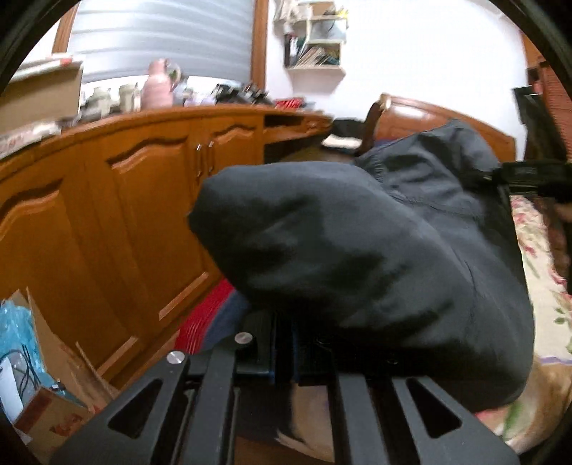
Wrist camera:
(1) the depth at the surface at (292, 236) in cm? Leave out the unit.
Solution: 6.7
(2) Between the surface at (213, 67) and the long wooden cabinet at pixel (118, 215), how far is it in cm? Leave out the unit.
Solution: 117.6
(3) What's the depth to the long wooden cabinet at pixel (118, 215) in cm? Leave out the unit.
Solution: 42.6
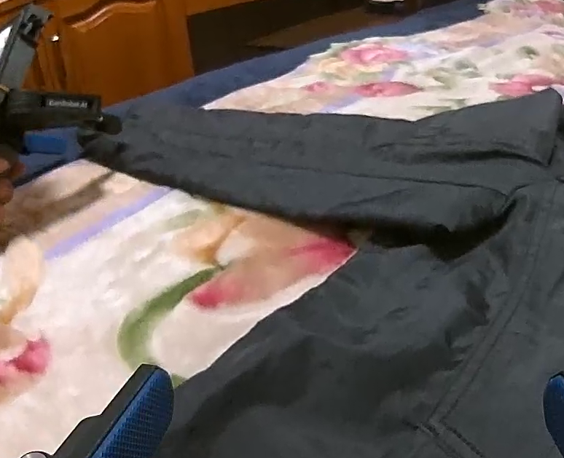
(4) the depth at the surface at (121, 297) in cm? Leave out the unit.
Solution: 25.3
(5) Between the floral blanket at pixel (79, 298) and the black jacket at pixel (553, 341), how far is it in cm? Leave out the unit.
Solution: 26.0
(6) What's the depth to the black jacket at pixel (553, 341) in cm? Leave out the unit.
Solution: 16.7
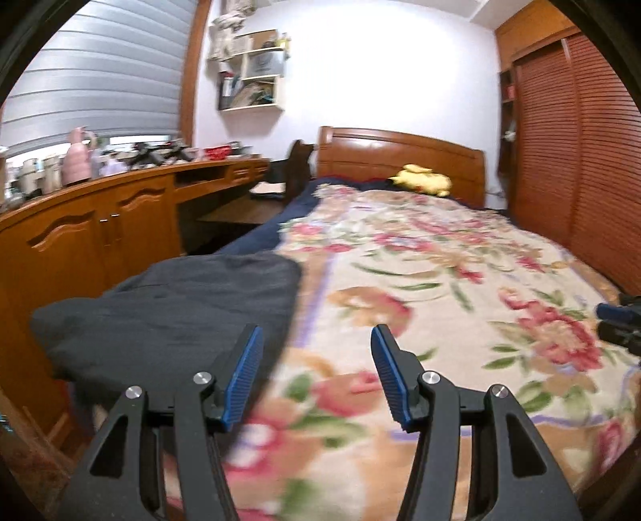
(7) the depth at the shelf at pixel (250, 79) in cm? Leave out the unit.
Solution: 153.7
(8) Between the surface at (283, 77) and the shelf at pixel (250, 79), how far is it in cm? Leave out the unit.
Solution: 27.1
(9) What's the depth to the plush at pixel (422, 180) in cm? Leave out the unit.
Solution: 159.9
